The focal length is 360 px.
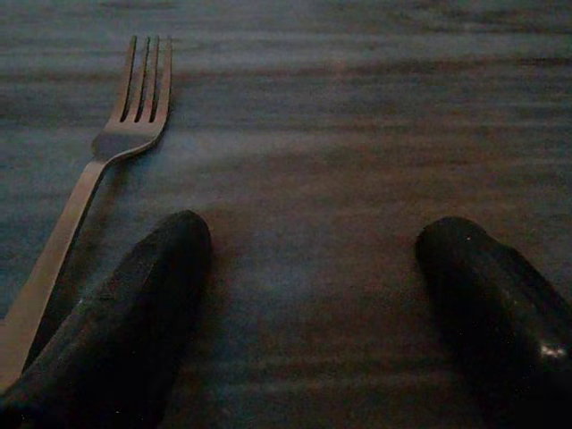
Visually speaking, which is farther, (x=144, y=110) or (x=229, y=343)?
(x=144, y=110)

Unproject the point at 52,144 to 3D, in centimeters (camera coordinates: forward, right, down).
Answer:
(12.6, -8.2, -2.3)

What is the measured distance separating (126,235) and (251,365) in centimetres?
5.3

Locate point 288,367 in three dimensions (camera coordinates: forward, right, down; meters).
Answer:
(0.082, 0.001, 0.036)

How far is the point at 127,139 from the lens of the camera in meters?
0.121

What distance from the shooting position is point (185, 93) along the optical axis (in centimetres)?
14.6

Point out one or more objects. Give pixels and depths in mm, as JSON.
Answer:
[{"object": "slim steel fork", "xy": [93, 171], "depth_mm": 111}]

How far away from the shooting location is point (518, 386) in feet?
0.201

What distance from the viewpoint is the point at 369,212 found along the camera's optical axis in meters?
0.109

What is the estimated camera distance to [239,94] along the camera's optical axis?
0.480ft

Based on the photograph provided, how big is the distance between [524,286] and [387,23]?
0.502 ft

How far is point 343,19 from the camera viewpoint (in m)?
0.179

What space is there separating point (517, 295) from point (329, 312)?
0.042 m

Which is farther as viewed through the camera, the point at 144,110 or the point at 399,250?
the point at 144,110

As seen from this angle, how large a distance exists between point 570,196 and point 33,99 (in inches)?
7.67

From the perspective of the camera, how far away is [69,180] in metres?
0.118

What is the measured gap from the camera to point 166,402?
0.074 meters

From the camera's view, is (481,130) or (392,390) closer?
(392,390)
